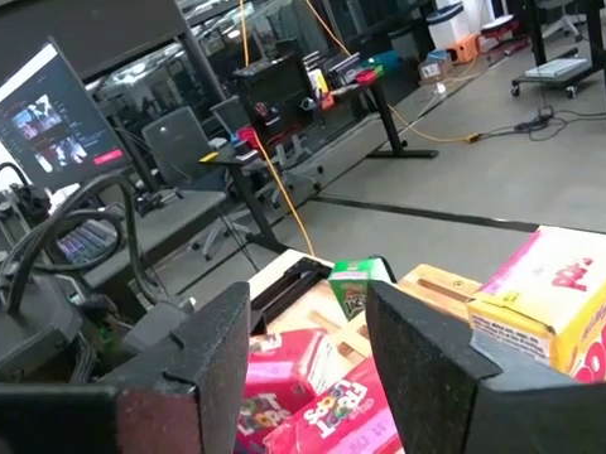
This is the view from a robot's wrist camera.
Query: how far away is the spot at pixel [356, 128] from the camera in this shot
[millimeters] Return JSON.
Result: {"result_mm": 4646}
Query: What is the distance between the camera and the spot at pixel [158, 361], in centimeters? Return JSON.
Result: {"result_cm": 6.2}
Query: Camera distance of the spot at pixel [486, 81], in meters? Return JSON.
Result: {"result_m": 4.322}
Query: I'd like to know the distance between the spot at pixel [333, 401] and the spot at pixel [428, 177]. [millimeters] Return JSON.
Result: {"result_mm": 2990}
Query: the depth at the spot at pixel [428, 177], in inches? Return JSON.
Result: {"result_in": 118.4}
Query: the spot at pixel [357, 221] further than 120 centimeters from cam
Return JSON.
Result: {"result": true}
